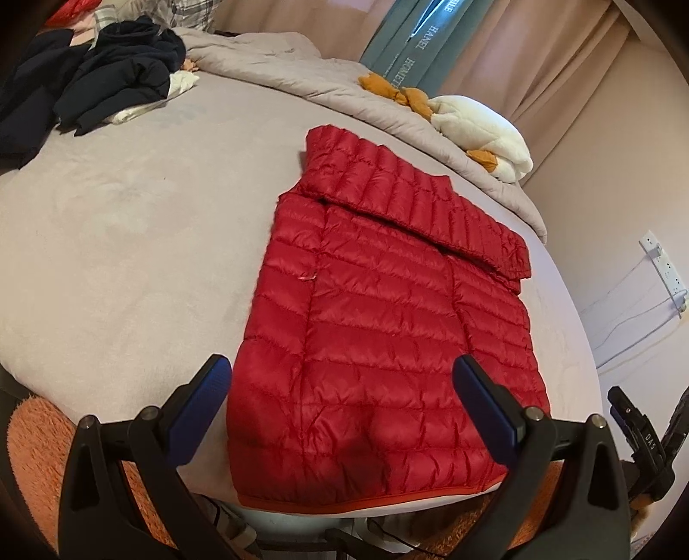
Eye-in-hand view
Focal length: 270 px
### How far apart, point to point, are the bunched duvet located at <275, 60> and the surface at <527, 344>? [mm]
Straight line: 1019 millimetres.

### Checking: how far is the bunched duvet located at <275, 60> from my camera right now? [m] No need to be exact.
I'd say 0.63 metres.

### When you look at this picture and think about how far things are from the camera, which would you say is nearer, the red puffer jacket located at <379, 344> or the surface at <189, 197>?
The closer one is the red puffer jacket located at <379, 344>.

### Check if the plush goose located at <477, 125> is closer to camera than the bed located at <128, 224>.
no

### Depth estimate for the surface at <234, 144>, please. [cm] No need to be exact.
I'd estimate 35 centimetres.

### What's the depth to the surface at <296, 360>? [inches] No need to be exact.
About 7 inches.

